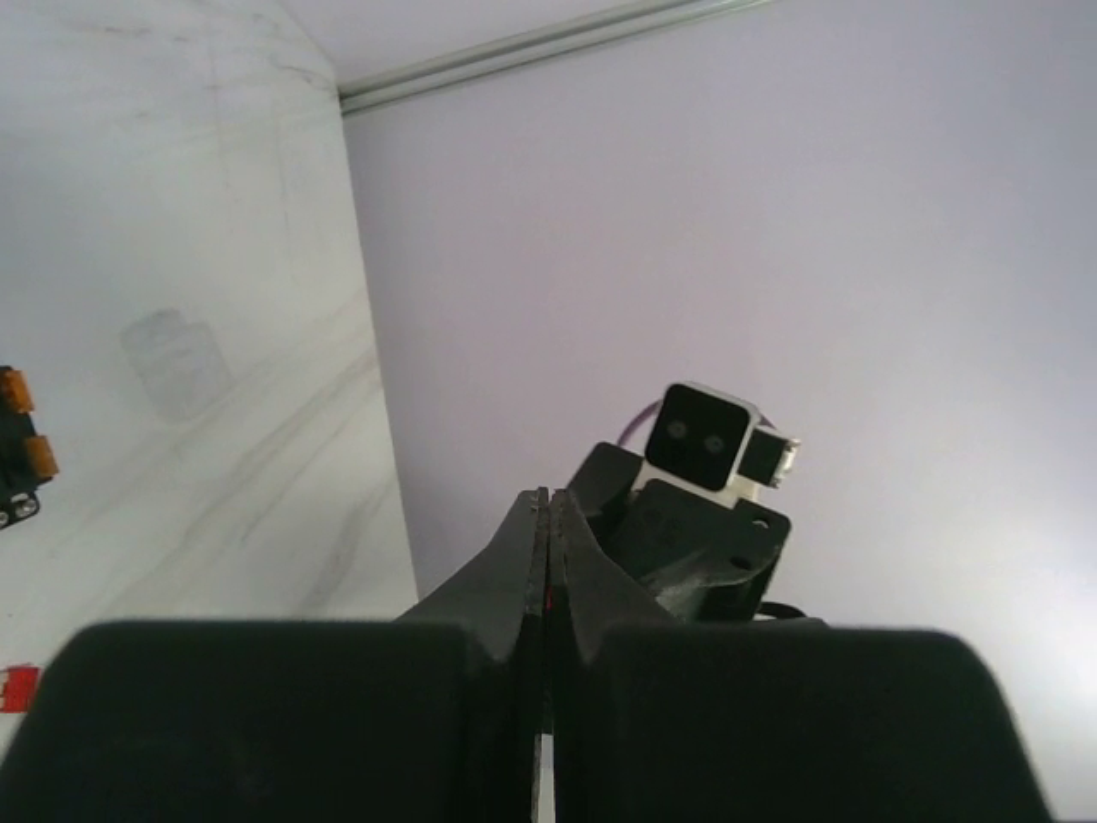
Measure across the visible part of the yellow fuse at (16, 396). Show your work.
Real span ≈ 1.9 cm
Opposite edges: (8, 371), (22, 414)
Apparent span = √((22 - 8)² + (414 - 371)²) = 45 px
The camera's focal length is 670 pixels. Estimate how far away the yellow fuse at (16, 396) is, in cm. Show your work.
Distance = focal length · real span / apparent span = 670 · 1.9 / 45 = 28.3 cm
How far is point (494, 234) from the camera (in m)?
0.81
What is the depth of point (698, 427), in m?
0.30
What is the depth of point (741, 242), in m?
0.77
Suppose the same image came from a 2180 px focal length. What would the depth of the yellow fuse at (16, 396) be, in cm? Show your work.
Distance = focal length · real span / apparent span = 2180 · 1.9 / 45 = 92.0 cm
